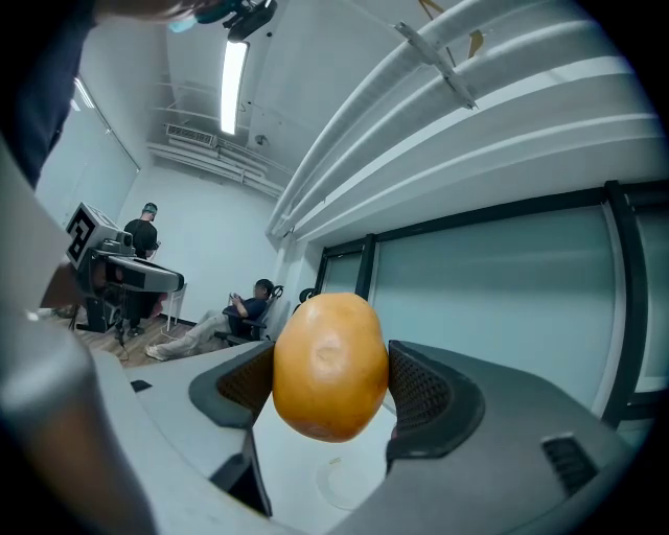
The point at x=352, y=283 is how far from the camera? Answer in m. 1.65
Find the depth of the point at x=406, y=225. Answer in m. 1.15
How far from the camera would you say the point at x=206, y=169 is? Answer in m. 2.04
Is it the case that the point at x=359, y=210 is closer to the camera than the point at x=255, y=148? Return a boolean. true
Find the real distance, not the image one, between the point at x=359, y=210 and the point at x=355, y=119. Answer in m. 0.72
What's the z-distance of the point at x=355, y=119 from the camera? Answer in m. 0.62
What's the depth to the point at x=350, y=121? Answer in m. 0.63
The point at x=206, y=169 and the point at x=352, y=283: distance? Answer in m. 3.06
